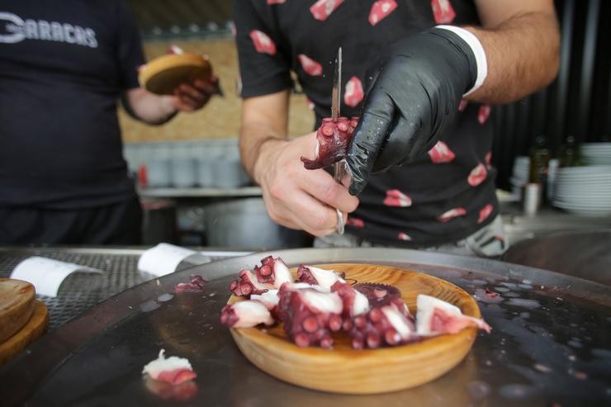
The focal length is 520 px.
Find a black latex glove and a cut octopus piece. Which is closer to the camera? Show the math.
Black latex glove: pixel (410, 102), depth: about 47.6 cm
Cut octopus piece: pixel (442, 318), depth: about 41.1 cm
Comparison: 41.1 < 47.6
Closer: cut octopus piece
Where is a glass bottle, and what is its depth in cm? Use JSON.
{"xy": [538, 162], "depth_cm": 168.1}
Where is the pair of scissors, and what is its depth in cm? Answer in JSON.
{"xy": [334, 116], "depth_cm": 51.0}
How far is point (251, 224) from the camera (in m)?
1.263
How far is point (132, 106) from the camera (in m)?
1.330
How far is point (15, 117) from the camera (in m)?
1.023
